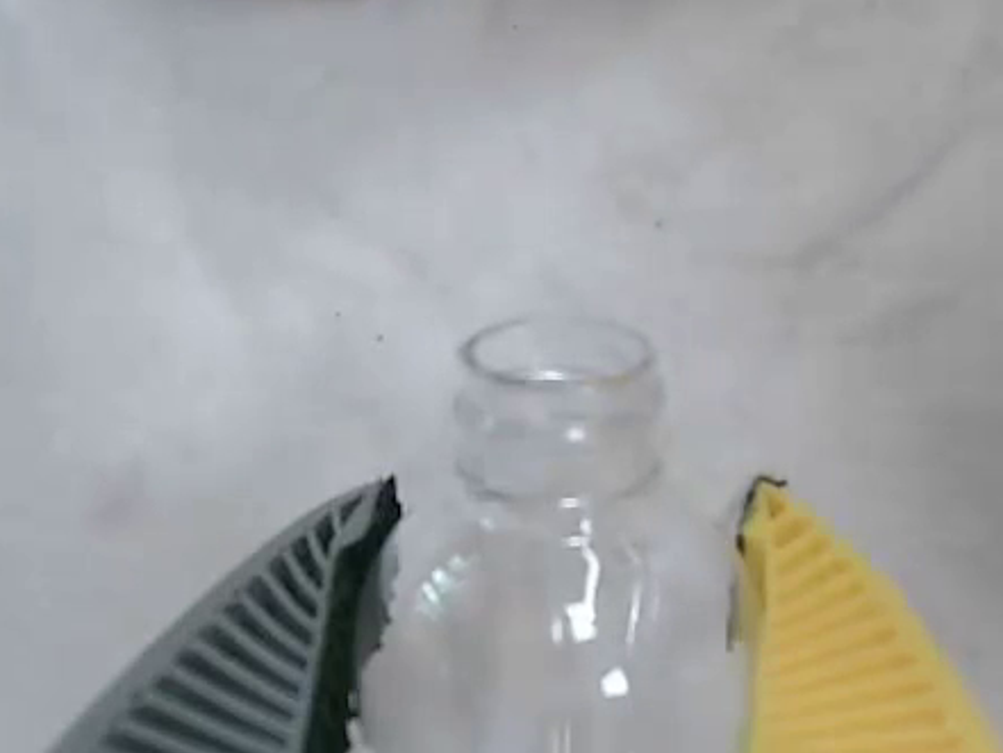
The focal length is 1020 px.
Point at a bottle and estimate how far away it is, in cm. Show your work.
Position in the image: (556, 681)
Endpoints: (391, 605), (725, 620)
Size in the image = sqrt((725 - 391)^2 + (620 - 605)^2) = 334 px
Physical size ≈ 4.0 cm
Distance = focal length * physical size / size in the image = 1020 * 4.0 / 334 = 12.2 cm
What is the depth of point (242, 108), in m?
0.168
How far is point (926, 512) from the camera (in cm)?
14.7
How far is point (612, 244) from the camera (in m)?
0.156
